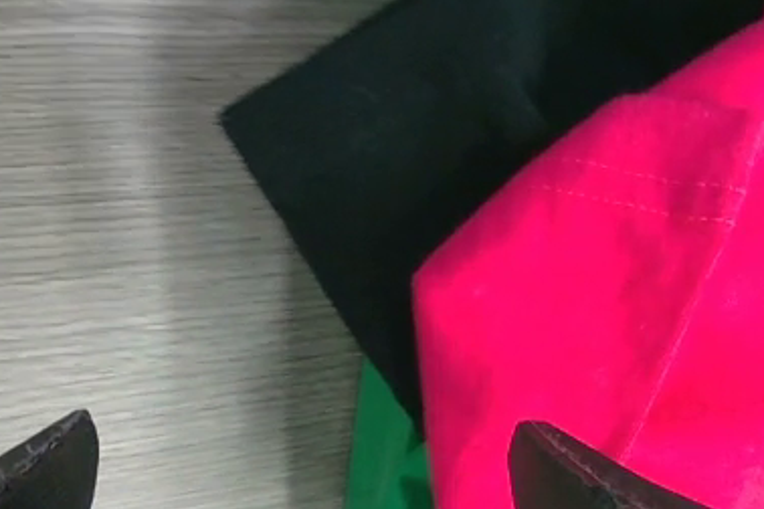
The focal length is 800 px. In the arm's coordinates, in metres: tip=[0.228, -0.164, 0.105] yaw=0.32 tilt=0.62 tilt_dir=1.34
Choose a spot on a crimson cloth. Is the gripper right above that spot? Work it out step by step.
Crimson cloth: pixel (730, 293)
Spot straight below the gripper: (199, 294)
Error right in the image ≈ 0.083 m
Error up in the image ≈ 0.023 m
Image right, in the arm's axes = (cos(yaw), sin(yaw)) = (cos(0.32), sin(0.32)) = (0.949, 0.315)
Image up, in the arm's axes = (-sin(yaw), cos(yaw)) = (-0.315, 0.949)
Move = error right · image right + error up · image up = 0.083 · (0.949, 0.315) + 0.023 · (-0.315, 0.949) = (0.072, 0.048) m
New position = tip + move = (0.228, -0.164) + (0.072, 0.048) = (0.300, -0.116) m
Length of the move = √(0.072² + 0.048²) = 0.087 m
Lined up (within 0.02 m)? 0.087 ≥ 0.02, so no
